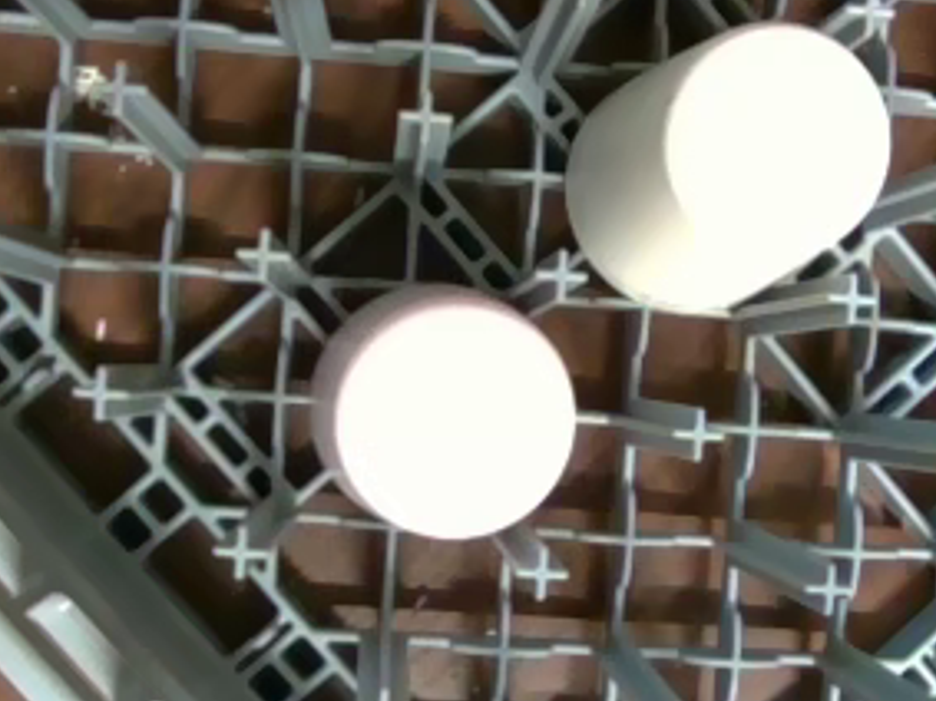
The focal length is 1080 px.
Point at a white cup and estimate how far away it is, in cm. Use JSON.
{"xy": [729, 153], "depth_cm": 25.7}
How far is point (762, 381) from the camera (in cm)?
35.5
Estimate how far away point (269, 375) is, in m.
0.345
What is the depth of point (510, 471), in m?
0.252
